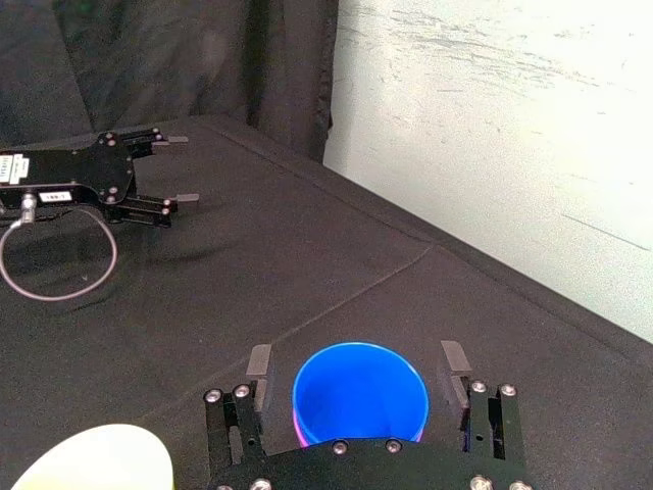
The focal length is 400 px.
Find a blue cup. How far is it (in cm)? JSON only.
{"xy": [359, 393], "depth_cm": 22.8}
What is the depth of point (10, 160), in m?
0.32
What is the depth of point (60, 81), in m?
0.64
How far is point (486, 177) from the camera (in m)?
0.71
